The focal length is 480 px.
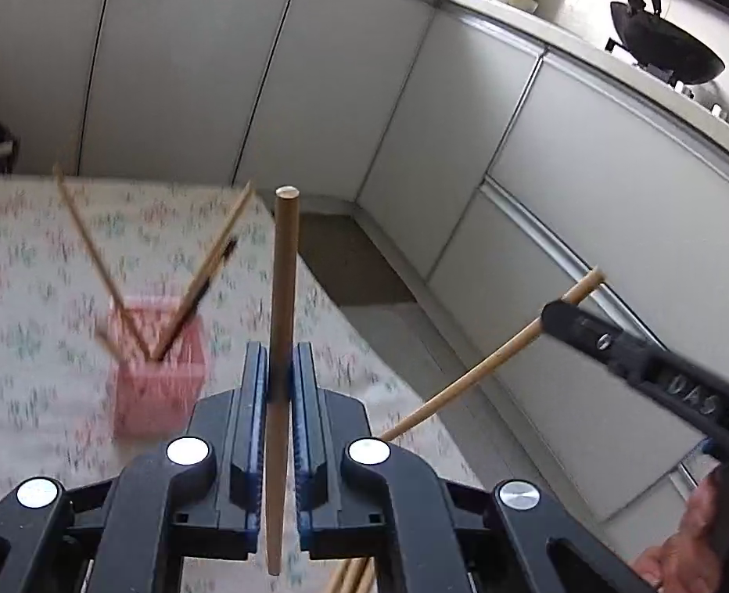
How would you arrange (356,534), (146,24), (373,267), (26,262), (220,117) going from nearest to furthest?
1. (356,534)
2. (26,262)
3. (146,24)
4. (220,117)
5. (373,267)

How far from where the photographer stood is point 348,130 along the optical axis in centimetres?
124.7

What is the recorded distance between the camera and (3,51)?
2.176ft

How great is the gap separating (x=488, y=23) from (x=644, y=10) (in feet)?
1.252

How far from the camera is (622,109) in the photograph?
75.3 cm

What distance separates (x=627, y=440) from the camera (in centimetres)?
77.8

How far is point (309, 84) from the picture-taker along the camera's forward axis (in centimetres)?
109.1

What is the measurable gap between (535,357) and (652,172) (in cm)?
43.5

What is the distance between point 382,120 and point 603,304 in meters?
0.781

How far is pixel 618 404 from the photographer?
0.800 meters

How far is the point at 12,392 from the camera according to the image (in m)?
0.335

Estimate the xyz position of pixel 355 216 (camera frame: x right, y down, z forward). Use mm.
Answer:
(-26, -245, 1470)

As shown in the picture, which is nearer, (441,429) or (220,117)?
(441,429)

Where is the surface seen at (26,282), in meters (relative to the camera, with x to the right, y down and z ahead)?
(-0.358, -0.007, 0.424)

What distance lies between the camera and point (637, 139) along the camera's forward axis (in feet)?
2.424

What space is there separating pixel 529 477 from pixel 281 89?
1.054 m

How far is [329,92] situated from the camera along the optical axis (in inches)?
44.65

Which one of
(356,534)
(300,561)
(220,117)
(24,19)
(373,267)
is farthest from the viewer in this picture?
(373,267)

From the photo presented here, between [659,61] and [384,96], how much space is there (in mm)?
733

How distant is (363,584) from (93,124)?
1.003 meters

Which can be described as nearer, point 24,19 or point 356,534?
point 356,534

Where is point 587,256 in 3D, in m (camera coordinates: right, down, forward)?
(0.430, -0.065, 0.851)

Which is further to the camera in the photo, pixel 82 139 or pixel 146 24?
pixel 82 139
